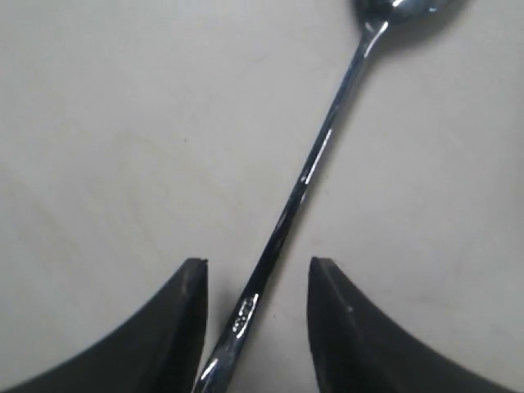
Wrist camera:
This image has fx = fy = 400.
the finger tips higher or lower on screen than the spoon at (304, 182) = lower
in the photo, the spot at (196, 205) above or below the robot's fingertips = above
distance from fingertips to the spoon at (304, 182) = 4 cm
